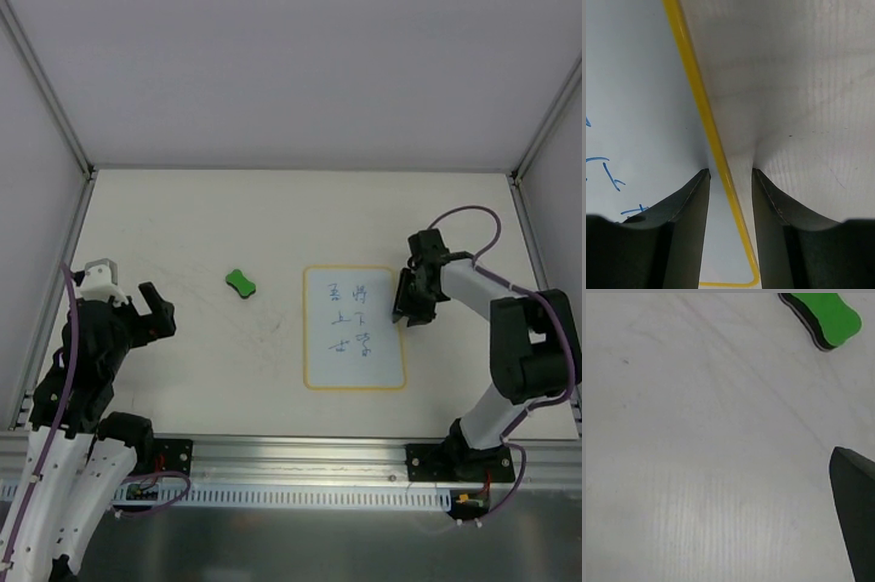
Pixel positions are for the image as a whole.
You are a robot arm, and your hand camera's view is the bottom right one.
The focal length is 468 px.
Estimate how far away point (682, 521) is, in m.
0.329
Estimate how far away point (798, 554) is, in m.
0.345
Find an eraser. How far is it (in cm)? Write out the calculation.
Position in the image: (821, 306)
Endpoints: (800, 320), (836, 293)
Size in pixels = sqrt((836 - 800)**2 + (320 - 293)**2) = 45 px
Physical size ~ 3.8 cm
Depth = focal length * physical size / size in pixels = 468 * 3.8 / 45 = 39.5 cm
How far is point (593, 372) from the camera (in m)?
0.336
